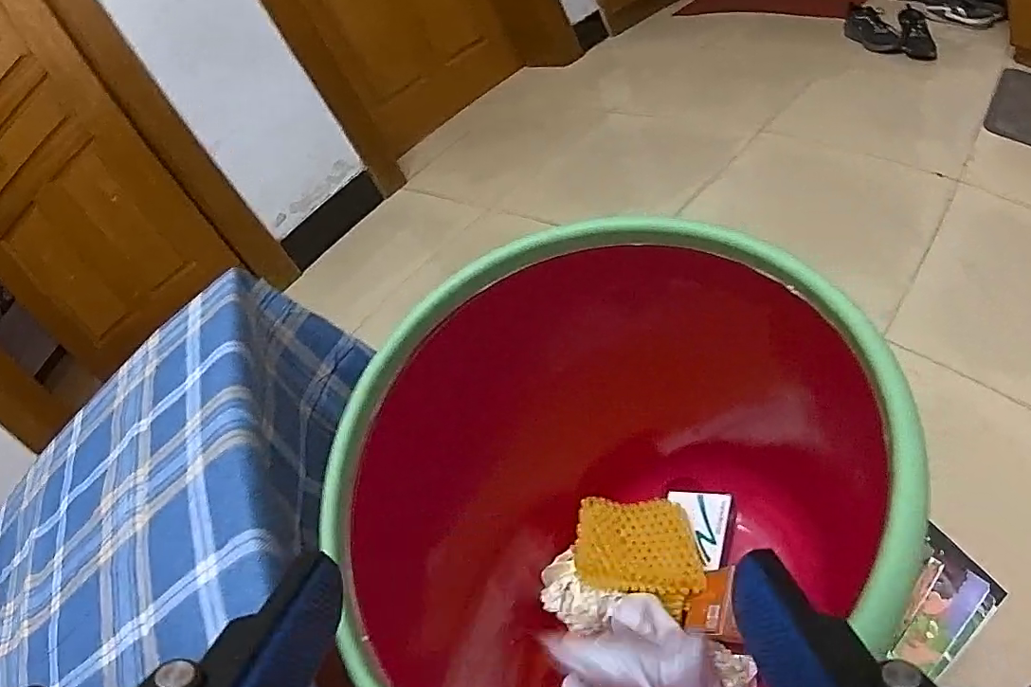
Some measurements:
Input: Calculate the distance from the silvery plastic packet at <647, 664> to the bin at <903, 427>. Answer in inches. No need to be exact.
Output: 8 in
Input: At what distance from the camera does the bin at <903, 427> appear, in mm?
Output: 150 mm
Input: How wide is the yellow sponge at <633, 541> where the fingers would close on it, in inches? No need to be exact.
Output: 4 in
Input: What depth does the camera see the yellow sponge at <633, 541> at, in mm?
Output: 375 mm
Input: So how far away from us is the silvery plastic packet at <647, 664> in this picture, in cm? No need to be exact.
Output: 30 cm
